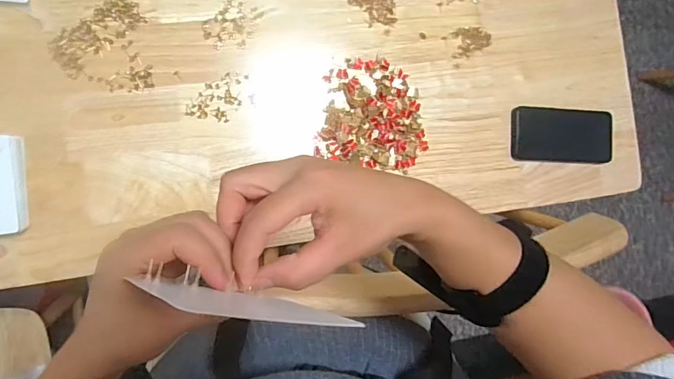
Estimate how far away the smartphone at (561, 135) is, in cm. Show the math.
Opposite edges: (510, 133), (612, 137)
Real span across the line of sight ≈ 14.5 cm
Span in the image = √((612 − 510)² + (137 − 133)²) = 102 px
Focal length ≈ 440 px
Distance from the camera = focal length × real span ÷ span in the image = 440 × 14.5 ÷ 102 = 62.5 cm
